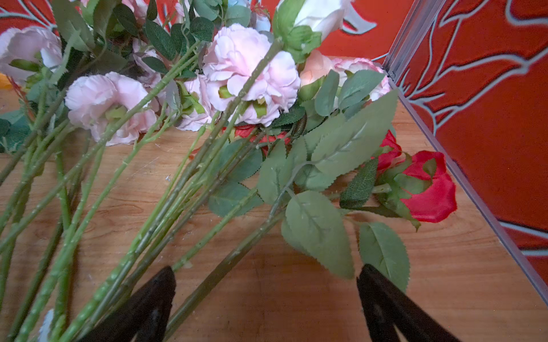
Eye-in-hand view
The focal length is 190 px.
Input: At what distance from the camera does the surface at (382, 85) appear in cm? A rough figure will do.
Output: approximately 19 cm
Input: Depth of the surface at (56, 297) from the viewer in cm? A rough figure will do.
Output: approximately 14 cm
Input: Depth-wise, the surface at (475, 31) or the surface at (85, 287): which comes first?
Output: the surface at (85, 287)
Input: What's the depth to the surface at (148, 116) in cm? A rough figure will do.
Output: approximately 22 cm
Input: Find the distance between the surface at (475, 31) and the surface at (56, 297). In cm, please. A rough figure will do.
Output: approximately 55 cm
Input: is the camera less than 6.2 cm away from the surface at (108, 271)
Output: no
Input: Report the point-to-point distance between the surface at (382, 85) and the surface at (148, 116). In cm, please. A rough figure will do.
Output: approximately 25 cm
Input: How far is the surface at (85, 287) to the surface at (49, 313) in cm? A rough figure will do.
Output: approximately 2 cm
